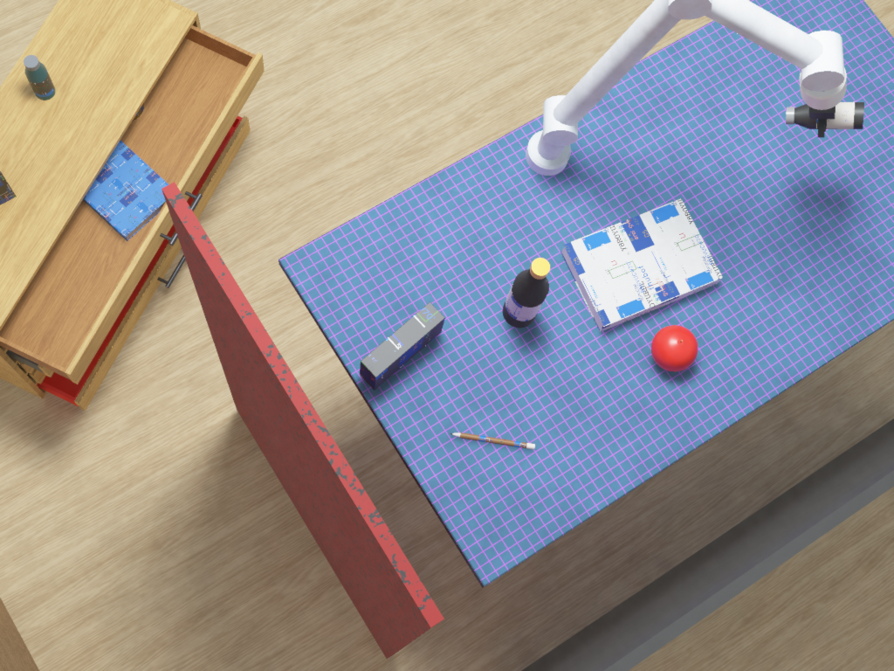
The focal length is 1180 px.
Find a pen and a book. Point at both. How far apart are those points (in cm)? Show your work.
Pen: pixel (495, 440), depth ≈ 201.8 cm
Book: pixel (640, 265), depth ≈ 211.0 cm
Gap across the image ≈ 40.2 cm
Depth gap = 211.0 - 201.8 = 9.2 cm
Straight-line distance = sqrt(gap across the image^2 + depth gap^2) = sqrt(40.2^2 + 9.2^2) = 41.2 cm
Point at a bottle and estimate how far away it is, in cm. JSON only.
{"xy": [842, 120], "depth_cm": 197.3}
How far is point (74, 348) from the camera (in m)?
2.49
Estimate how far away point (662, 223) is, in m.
2.14
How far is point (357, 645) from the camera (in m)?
2.73
